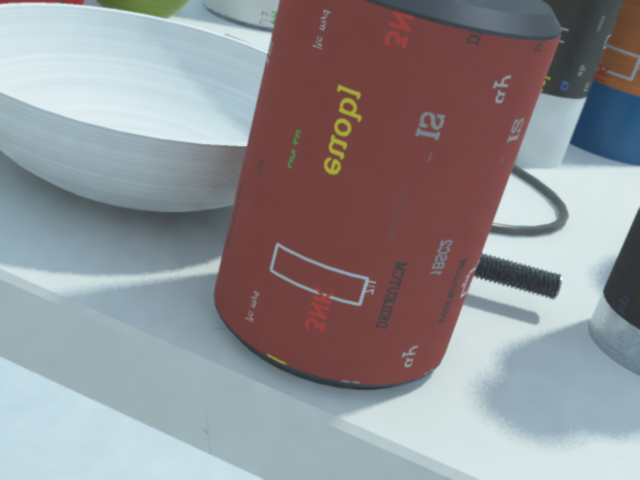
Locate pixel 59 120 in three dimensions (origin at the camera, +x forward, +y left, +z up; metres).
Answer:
(0.271, 0.077, 0.035)

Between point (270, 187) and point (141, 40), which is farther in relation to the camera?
point (141, 40)

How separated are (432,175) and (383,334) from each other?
0.047 metres

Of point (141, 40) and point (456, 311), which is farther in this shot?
point (141, 40)

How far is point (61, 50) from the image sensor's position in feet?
1.247

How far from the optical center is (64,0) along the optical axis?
46.6 cm

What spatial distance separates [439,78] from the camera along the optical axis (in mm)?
214

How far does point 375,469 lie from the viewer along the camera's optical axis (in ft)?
0.797

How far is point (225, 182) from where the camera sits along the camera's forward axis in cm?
29.3

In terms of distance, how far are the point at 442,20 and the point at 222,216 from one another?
150 millimetres

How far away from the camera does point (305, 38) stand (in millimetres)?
224

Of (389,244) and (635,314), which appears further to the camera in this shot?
(635,314)

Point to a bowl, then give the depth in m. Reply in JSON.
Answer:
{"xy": [129, 93], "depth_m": 0.392}

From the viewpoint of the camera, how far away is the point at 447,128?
0.220 m

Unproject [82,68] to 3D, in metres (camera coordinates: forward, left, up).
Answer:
(0.385, 0.100, 0.072)

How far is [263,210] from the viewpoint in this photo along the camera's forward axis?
0.799ft

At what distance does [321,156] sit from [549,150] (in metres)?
0.284

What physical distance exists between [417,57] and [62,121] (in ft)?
0.379
